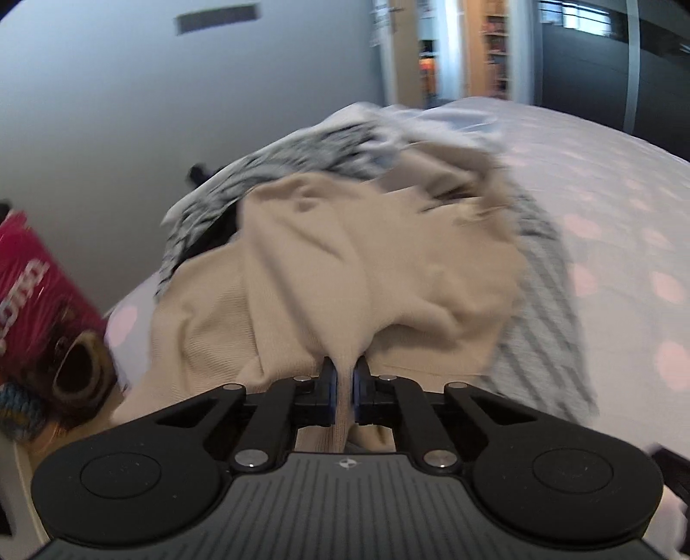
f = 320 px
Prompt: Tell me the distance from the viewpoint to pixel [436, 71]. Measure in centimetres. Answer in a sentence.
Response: Relative to the camera, pixel [436, 71] sits at a depth of 260.7 cm.

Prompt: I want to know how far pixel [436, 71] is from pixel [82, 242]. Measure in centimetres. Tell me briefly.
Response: Straight-line distance, pixel [436, 71] to pixel [82, 242]: 323.6 cm.

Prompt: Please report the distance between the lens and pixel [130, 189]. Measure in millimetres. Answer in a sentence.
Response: In camera coordinates, pixel [130, 189] has a depth of 844 mm.

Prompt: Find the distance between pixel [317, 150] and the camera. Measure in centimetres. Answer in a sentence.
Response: In camera coordinates, pixel [317, 150] has a depth of 32.9 cm.

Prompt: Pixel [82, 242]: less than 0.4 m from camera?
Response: no

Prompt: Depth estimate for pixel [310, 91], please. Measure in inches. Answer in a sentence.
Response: Relative to the camera, pixel [310, 91] sits at a depth of 48.5 in.

